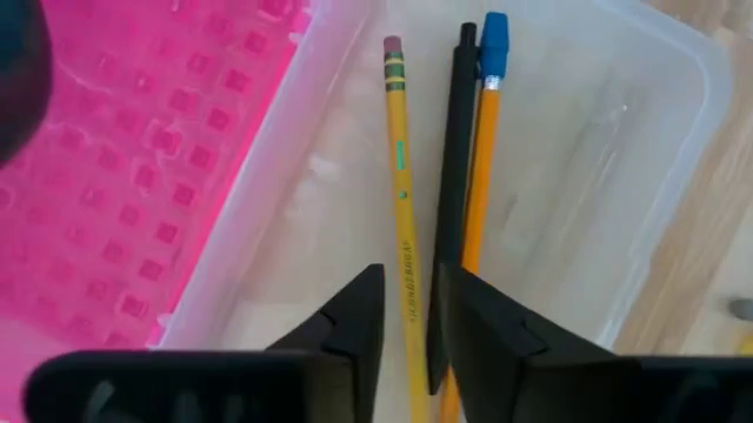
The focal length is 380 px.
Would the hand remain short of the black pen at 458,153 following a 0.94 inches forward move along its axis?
yes
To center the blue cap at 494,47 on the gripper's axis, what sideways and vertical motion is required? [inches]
right by 1.3 inches / up by 2.6 inches
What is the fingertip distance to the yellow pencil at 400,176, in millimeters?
45 millimeters
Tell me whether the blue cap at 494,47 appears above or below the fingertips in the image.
above
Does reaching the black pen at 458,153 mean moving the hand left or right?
right
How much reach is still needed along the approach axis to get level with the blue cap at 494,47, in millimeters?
58 millimeters
